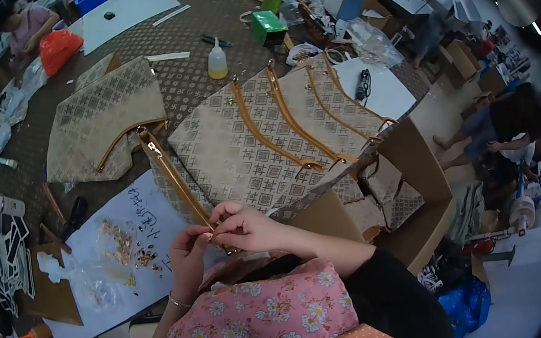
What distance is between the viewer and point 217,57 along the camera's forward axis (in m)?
0.61

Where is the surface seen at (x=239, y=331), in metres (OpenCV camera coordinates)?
(-0.030, 0.183, 0.189)

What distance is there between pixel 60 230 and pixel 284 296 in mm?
783

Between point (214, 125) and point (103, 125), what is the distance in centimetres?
32.7

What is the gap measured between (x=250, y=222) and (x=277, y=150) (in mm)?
214

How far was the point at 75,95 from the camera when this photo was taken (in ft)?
1.13

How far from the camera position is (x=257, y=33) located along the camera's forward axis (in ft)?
2.56

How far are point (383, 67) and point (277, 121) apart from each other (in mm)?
746

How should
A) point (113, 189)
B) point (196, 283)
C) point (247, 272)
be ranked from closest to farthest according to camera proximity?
1. point (196, 283)
2. point (247, 272)
3. point (113, 189)

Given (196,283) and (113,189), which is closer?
(196,283)

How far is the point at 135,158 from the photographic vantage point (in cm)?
56.8

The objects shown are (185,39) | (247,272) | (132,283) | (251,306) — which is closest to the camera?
(251,306)

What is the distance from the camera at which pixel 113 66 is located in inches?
20.28

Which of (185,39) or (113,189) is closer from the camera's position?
(113,189)

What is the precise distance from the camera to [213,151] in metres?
0.51

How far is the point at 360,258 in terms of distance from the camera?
33.4 centimetres

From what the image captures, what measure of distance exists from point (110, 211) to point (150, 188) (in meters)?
0.16

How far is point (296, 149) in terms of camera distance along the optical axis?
1.627 feet

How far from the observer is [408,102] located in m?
0.87

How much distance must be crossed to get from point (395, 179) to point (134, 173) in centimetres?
149.4

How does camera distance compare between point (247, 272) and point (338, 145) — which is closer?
point (247, 272)

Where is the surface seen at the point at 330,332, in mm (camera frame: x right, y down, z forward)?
(67, 168, 169)

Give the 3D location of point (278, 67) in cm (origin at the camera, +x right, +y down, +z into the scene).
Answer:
(3.7, -39.2, 76.8)
